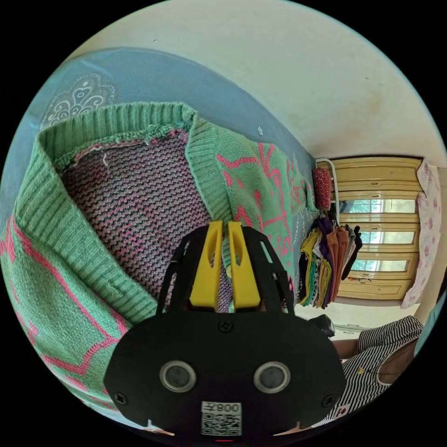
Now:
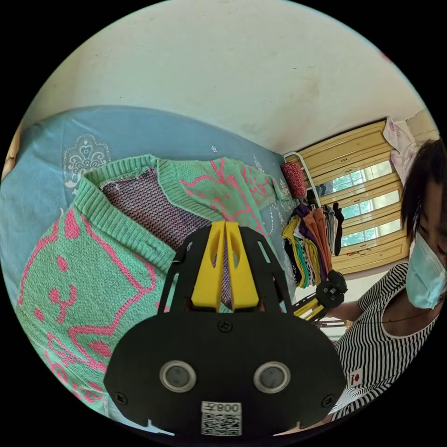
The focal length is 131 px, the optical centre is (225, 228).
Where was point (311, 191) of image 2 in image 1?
[333, 204]
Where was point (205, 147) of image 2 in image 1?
[251, 125]
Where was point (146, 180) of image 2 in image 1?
[163, 148]
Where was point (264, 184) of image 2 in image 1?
[299, 187]
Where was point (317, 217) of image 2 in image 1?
[341, 239]
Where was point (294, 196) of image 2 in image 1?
[317, 205]
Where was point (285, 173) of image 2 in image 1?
[314, 179]
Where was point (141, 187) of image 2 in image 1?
[150, 159]
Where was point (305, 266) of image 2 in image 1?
[313, 285]
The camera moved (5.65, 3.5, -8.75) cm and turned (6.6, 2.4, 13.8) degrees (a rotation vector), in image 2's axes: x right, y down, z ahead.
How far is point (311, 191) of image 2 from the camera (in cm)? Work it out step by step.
Same point in image 1: (333, 204)
Lens distortion: too large to triangulate
Depth ~ 126.1 cm
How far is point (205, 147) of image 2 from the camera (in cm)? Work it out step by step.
Same point in image 1: (251, 125)
Lens distortion: too large to triangulate
Depth ~ 35.7 cm
